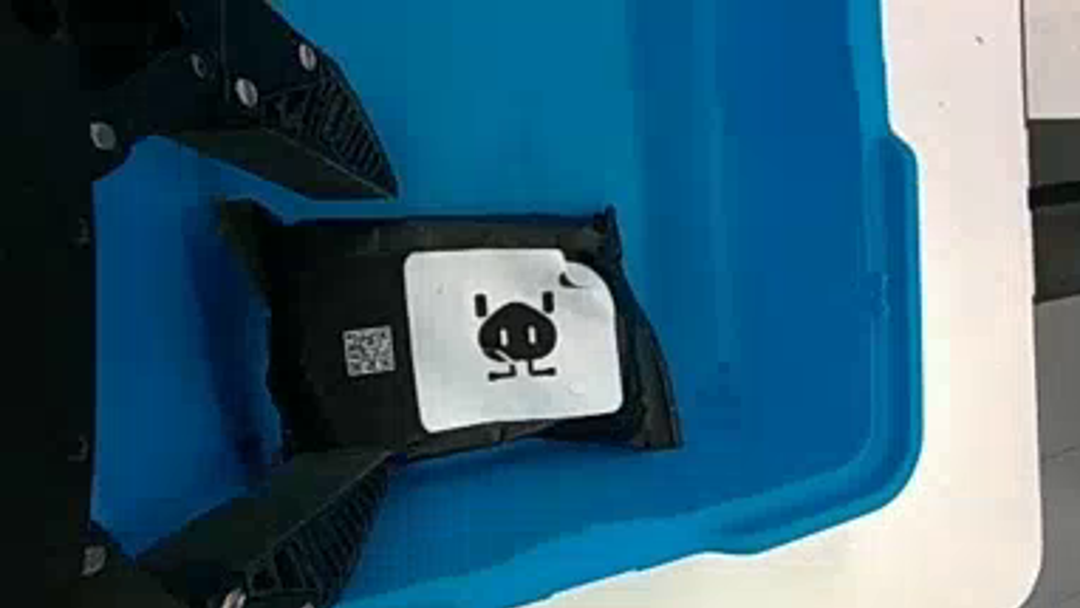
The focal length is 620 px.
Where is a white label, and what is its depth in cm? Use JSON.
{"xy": [510, 306], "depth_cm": 19.4}
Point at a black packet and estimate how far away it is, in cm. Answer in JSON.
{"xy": [323, 261], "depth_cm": 17.6}
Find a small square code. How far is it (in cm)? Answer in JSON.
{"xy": [368, 343], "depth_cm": 18.2}
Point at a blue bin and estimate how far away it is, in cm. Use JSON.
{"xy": [688, 111], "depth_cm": 24.5}
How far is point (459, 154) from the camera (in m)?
0.214
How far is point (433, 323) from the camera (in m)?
0.188
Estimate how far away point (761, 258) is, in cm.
23.8
